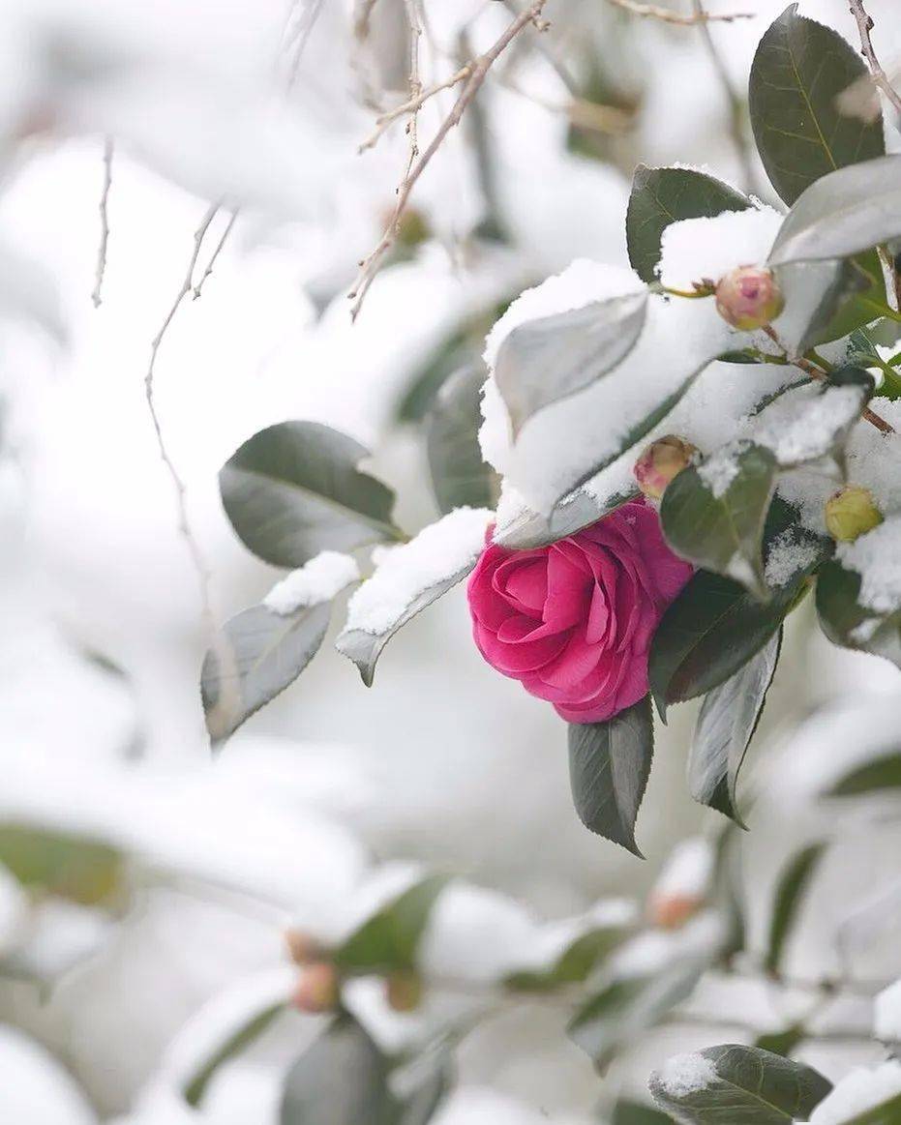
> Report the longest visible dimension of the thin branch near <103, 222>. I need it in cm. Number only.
5.9
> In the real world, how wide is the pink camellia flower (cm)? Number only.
6.7
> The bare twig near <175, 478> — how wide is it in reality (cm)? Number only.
0.3
